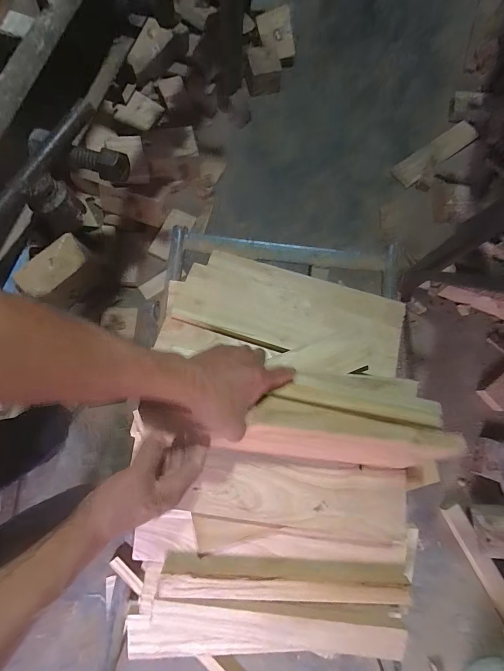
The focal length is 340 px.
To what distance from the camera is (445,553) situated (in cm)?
102.5

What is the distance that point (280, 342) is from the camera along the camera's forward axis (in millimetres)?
600

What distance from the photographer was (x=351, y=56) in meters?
1.393

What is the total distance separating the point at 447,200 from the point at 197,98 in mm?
1010

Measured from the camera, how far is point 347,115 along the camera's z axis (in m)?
1.351

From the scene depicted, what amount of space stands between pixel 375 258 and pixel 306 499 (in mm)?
484

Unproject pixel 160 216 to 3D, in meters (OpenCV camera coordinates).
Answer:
(-0.326, -0.422, 1.213)

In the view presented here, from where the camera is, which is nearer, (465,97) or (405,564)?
(405,564)

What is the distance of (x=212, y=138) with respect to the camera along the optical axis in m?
1.386

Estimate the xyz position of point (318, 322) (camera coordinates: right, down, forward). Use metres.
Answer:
(0.121, -0.024, 0.622)

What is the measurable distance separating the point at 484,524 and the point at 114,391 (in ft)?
3.763

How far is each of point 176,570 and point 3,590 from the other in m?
0.330

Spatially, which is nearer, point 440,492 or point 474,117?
point 440,492

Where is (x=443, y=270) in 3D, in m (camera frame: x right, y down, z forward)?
(0.573, -0.195, 1.023)

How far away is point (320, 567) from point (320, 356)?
1.106 ft

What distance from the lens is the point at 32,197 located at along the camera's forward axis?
19.00 inches

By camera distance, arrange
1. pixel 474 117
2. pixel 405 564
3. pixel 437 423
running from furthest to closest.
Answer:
pixel 474 117, pixel 405 564, pixel 437 423

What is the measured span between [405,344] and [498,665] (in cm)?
92.2

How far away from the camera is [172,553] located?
0.562 m

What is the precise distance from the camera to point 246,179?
1274 millimetres

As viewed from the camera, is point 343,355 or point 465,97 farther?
point 465,97

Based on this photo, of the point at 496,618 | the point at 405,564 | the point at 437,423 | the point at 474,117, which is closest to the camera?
the point at 437,423

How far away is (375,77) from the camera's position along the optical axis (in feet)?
4.413
